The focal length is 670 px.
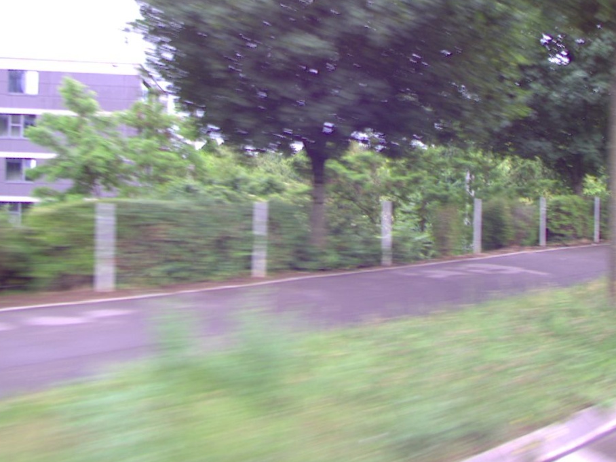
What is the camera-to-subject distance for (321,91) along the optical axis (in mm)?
10654

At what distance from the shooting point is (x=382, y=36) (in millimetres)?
9008

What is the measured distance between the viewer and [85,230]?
8.12 metres

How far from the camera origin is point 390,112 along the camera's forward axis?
35.5 ft

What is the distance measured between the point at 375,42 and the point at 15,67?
5377 centimetres

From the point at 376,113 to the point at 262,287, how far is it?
143 inches

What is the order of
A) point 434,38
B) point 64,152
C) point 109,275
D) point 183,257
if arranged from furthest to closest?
point 64,152 → point 434,38 → point 183,257 → point 109,275

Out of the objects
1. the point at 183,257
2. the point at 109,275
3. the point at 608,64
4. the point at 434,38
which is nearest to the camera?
the point at 109,275

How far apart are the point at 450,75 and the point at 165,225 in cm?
512

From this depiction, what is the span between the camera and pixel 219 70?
11.9m

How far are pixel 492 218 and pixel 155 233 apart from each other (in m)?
8.74

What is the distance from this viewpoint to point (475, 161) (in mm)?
25145

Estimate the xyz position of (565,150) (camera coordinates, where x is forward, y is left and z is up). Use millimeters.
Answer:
(17673, -6790, 2060)

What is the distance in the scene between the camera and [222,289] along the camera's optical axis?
8.46 m

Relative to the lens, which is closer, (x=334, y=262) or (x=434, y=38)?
(x=434, y=38)

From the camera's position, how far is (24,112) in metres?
56.5

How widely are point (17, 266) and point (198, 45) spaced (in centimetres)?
570

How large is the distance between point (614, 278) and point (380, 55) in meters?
5.48

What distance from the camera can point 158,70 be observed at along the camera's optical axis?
1175cm

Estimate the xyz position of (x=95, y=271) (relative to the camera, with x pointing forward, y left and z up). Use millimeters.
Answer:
(8287, 2589, -469)

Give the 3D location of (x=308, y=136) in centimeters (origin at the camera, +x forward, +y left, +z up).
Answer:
(1166, 0, 159)

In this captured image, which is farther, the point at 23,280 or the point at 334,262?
the point at 334,262

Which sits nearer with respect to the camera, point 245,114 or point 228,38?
point 228,38
